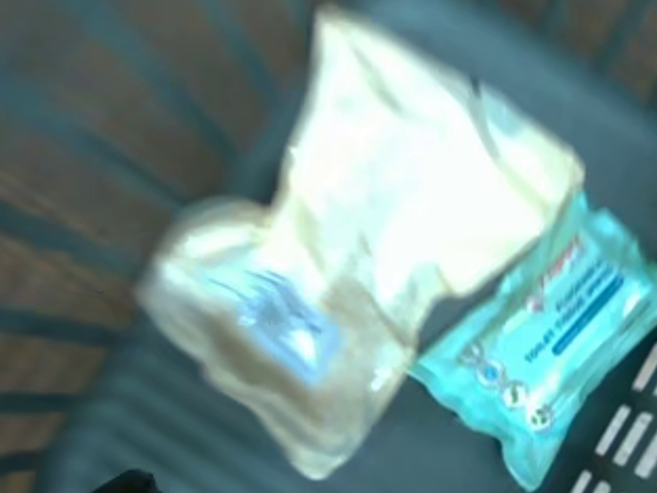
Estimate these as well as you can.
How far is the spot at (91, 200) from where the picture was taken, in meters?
0.293 m
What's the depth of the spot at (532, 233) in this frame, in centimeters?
34.0 cm
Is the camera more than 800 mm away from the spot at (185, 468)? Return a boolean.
false
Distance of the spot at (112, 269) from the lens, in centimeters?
33.0 cm
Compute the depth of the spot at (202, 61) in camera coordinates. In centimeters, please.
30.5 cm
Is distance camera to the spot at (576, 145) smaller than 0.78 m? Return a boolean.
true
